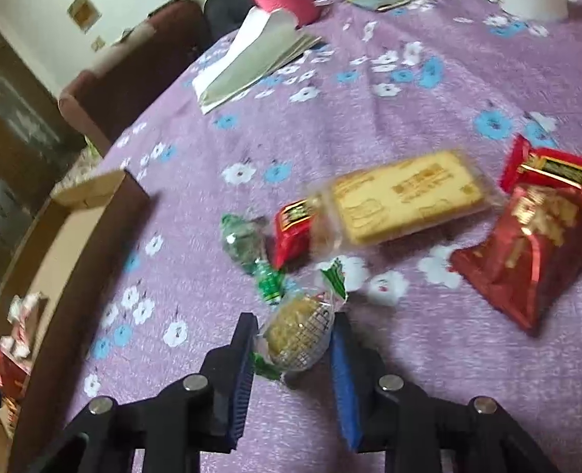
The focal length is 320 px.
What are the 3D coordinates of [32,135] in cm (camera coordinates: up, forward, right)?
(100.3, 223.1, -252.9)

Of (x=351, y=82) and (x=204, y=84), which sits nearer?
(x=351, y=82)

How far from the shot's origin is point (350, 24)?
33.1 centimetres

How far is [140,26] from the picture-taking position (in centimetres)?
122.0

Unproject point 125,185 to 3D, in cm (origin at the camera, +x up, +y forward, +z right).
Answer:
(4.5, 25.3, -14.7)

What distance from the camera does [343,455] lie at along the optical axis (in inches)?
3.85

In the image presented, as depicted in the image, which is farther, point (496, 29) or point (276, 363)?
point (496, 29)

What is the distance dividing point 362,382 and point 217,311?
4.14 inches

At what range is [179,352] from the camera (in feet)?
0.529

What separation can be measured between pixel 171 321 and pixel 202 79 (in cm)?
40.4

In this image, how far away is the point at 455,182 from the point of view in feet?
0.425

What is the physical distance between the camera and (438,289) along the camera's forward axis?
0.121 metres

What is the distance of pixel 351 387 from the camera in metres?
0.078

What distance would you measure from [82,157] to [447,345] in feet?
9.658

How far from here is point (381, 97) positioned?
208 millimetres

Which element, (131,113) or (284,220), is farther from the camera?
(131,113)

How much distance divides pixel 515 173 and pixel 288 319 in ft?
0.400
